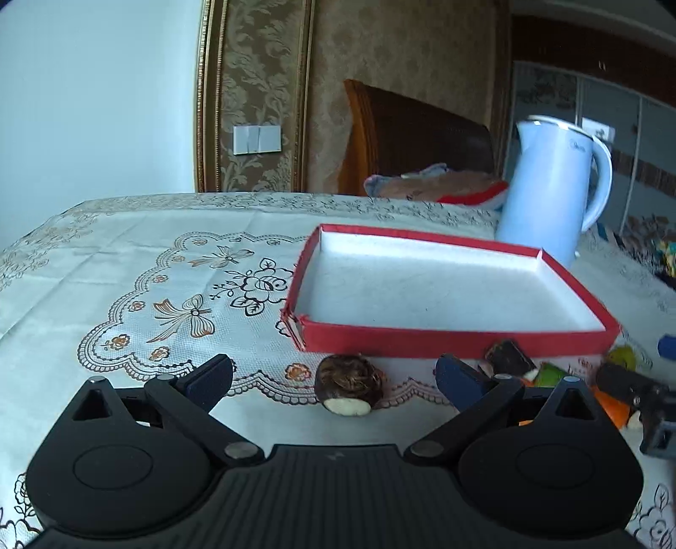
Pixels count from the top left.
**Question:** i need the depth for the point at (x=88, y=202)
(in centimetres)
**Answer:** around 57.3 centimeters

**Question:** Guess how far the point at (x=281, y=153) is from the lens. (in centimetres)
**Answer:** around 100.1 centimeters

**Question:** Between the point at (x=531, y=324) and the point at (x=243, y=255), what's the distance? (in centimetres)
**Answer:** around 33.1 centimeters

